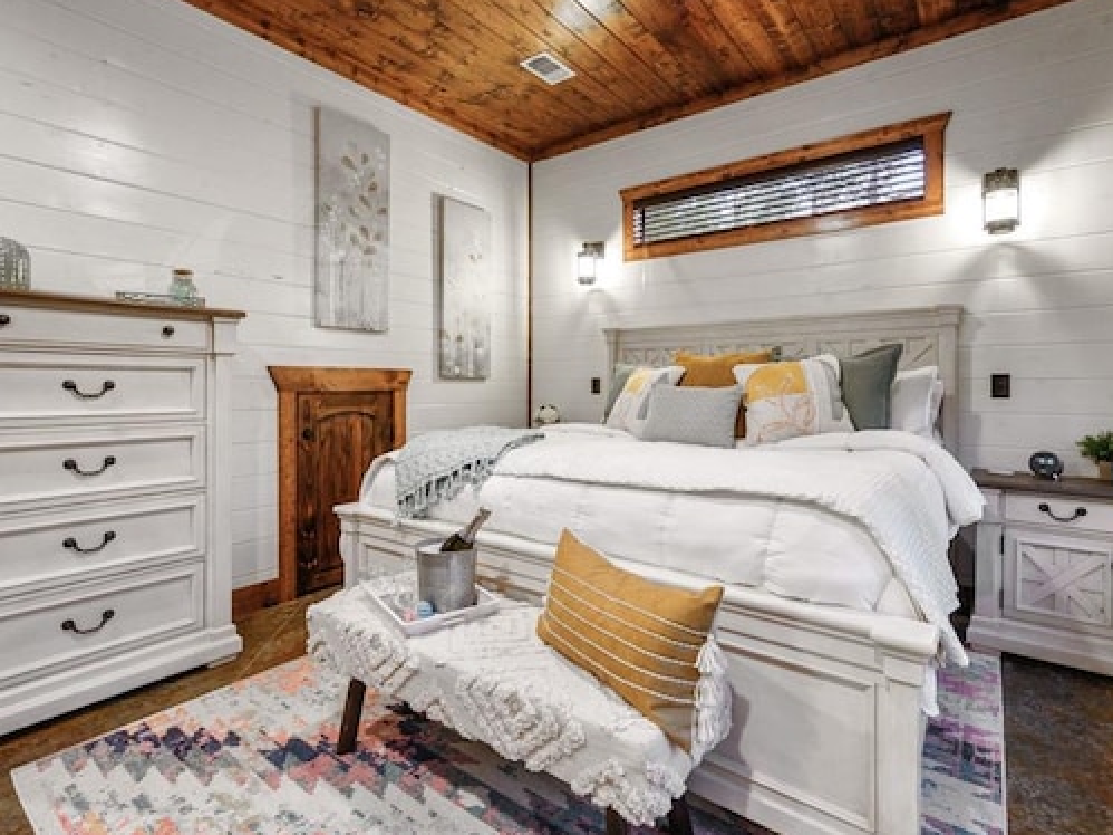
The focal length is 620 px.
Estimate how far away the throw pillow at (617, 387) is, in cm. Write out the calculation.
Endpoints: (634, 364), (604, 417)
True span ≈ 34.2 cm
Span in the image = √((634 − 604)² + (417 − 364)²) = 61 px
Distance = focal length × true span / span in the image = 620 × 34.2 / 61 = 347.6 cm
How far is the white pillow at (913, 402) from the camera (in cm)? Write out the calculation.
Endpoints: (925, 366), (925, 436)
True span ≈ 30.3 cm
Span in the image = 436 − 366 = 70 px
Distance = focal length × true span / span in the image = 620 × 30.3 / 70 = 268.4 cm
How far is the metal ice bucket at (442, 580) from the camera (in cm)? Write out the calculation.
Endpoints: (438, 540), (438, 613)
True span ≈ 20.9 cm
Span in the image = 613 − 540 = 73 px
Distance = focal length × true span / span in the image = 620 × 20.9 / 73 = 177.5 cm
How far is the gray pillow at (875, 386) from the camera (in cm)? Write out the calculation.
Endpoints: (879, 344), (879, 429)
True span ≈ 36.6 cm
Span in the image = 429 − 344 = 85 px
Distance = focal length × true span / span in the image = 620 × 36.6 / 85 = 267.0 cm
